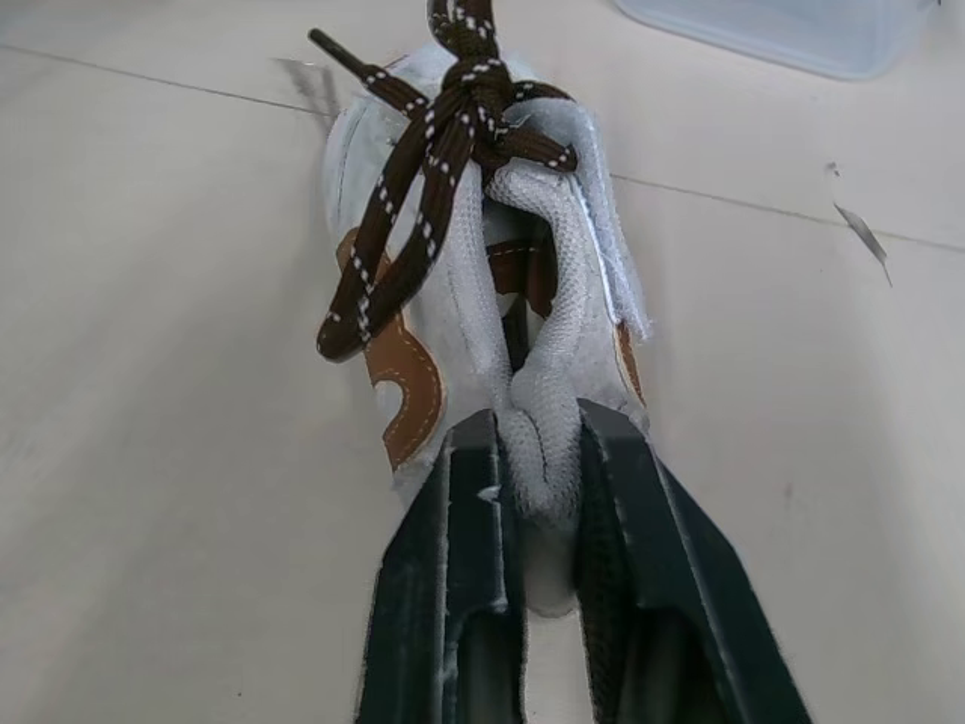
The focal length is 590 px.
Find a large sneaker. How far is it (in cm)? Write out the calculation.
Pixel: (487, 294)
Edges: (330, 311), (642, 304)
Size in pixels = √((642 − 330)² + (311 − 304)²) = 312 px
Actual size ≈ 6.0 cm
Depth = focal length × actual size / size in pixels = 590 × 6.0 / 312 = 11.3 cm
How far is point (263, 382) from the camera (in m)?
0.15
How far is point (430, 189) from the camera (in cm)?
10.2
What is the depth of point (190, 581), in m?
0.12
